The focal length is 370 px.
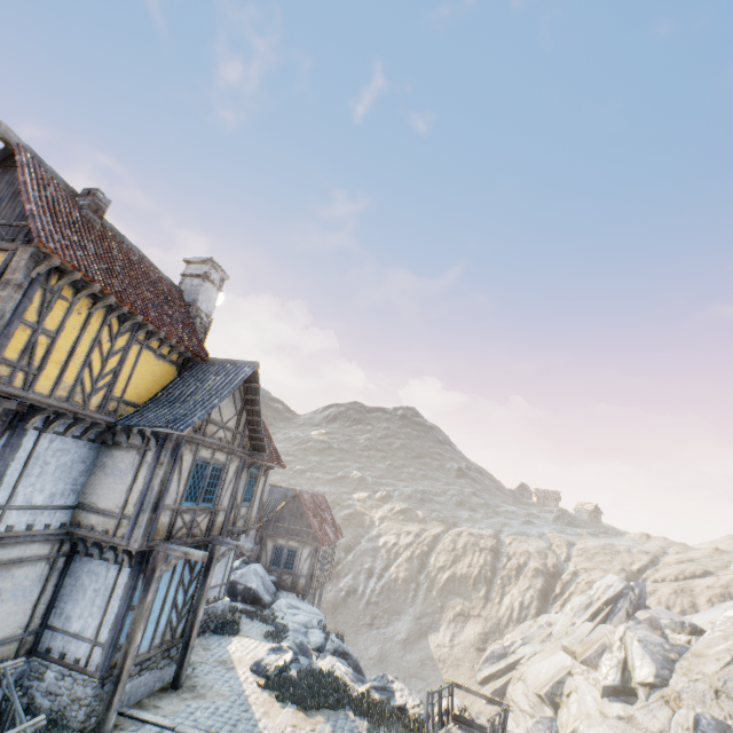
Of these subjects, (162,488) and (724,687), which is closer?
(162,488)

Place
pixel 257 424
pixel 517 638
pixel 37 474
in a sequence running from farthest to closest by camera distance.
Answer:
pixel 517 638
pixel 257 424
pixel 37 474

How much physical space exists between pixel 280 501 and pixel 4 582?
19193 mm

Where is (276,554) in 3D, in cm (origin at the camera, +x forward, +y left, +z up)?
(2397, 588, -1232)

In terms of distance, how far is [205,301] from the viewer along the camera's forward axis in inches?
622

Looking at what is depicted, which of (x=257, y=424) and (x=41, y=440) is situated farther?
(x=257, y=424)

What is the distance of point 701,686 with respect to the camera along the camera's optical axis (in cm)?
2195

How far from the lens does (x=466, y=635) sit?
39594 mm

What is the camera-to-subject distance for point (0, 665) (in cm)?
724

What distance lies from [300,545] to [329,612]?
24064 mm

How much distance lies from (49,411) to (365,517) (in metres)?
62.8

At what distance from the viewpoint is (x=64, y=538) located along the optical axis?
9.89 metres

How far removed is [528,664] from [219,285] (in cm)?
3987

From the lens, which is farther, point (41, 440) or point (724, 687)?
point (724, 687)

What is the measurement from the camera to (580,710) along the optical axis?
2586 cm

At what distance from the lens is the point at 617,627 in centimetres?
3038

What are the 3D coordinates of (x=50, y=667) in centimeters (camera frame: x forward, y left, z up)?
(913, 786, -749)

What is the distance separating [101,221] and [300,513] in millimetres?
19994

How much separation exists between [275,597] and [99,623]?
12.9 metres

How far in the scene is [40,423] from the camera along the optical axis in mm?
8969

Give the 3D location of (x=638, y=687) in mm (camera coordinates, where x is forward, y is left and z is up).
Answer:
(24125, -17905, -21147)

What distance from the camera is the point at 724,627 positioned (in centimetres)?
2517

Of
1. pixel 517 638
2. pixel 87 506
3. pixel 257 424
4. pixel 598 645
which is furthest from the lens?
pixel 517 638
